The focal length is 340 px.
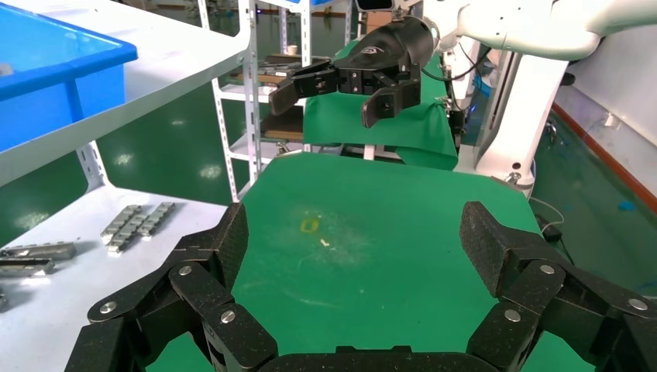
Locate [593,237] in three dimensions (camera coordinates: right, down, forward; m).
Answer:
(1.609, 0.289, 2.037)

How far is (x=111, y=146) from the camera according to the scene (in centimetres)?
256.1

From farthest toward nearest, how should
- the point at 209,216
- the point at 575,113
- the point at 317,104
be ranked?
the point at 575,113 > the point at 317,104 > the point at 209,216

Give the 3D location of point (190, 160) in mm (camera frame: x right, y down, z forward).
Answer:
(-1006, -214, 2447)

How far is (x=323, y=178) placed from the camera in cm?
79.3

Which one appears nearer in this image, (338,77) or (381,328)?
(338,77)

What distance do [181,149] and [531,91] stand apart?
234.5 centimetres

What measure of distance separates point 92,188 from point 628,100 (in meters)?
3.623

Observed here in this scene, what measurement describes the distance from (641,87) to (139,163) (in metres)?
3.837

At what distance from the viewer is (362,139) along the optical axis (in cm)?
153.3

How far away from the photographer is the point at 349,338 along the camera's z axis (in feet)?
1.499

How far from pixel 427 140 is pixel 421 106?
0.150 meters

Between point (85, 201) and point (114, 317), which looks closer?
point (114, 317)

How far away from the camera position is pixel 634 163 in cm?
255.8

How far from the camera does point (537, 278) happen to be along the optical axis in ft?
0.322

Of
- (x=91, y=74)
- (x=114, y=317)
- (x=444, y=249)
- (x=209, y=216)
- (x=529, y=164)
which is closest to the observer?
(x=114, y=317)

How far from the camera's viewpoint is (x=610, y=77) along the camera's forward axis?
2.936 m

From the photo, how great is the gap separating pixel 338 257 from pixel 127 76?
1.381 feet

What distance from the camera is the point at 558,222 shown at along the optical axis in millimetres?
2087

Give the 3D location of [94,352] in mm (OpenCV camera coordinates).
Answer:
(-54, 37, 77)

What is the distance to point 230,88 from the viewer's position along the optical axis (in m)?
1.686

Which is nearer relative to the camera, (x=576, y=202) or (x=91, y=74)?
(x=91, y=74)

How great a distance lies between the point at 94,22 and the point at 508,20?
73.9 cm
